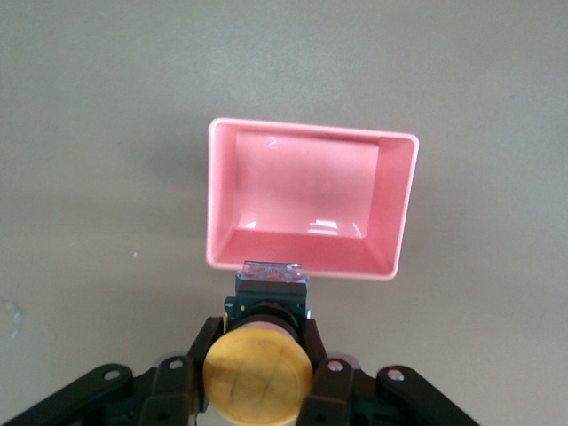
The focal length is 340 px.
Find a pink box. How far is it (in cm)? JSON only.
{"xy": [311, 195], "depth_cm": 31.3}
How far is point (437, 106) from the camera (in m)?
0.296
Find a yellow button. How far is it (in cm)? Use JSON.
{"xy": [257, 370], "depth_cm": 11.5}
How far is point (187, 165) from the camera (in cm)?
30.7
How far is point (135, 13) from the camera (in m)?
0.276
